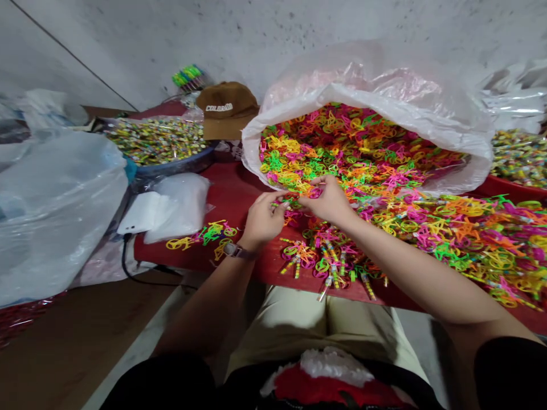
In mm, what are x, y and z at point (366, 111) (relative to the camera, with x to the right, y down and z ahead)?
(222, -295, 396)

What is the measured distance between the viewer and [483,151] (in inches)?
12.65

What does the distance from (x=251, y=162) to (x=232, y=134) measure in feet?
0.46

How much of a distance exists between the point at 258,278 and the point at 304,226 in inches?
7.35

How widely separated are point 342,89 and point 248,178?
0.41m

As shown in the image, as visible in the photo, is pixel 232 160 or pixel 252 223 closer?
pixel 252 223

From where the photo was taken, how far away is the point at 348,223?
0.880 ft

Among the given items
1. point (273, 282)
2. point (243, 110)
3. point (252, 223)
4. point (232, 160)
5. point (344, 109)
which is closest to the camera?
point (252, 223)

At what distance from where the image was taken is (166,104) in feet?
4.19

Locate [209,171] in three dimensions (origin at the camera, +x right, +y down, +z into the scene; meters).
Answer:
(-0.218, -0.152, 0.664)

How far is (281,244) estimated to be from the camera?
434mm

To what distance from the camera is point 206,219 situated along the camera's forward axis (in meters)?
0.50

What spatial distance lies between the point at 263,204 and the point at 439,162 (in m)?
0.50

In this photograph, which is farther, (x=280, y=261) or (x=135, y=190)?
(x=135, y=190)

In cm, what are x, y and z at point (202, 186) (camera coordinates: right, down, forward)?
(-20.5, -7.1, 56.4)

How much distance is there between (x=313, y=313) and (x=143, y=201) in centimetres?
57.6

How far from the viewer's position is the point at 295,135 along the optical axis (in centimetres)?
54.4

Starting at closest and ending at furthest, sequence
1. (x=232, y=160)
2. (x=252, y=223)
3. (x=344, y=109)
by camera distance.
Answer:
(x=252, y=223), (x=344, y=109), (x=232, y=160)

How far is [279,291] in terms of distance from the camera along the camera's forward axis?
46.4cm

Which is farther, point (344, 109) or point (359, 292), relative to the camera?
point (344, 109)

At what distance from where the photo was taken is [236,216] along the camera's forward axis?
19.84 inches

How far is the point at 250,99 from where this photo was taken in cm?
51.2

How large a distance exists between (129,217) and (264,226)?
385mm
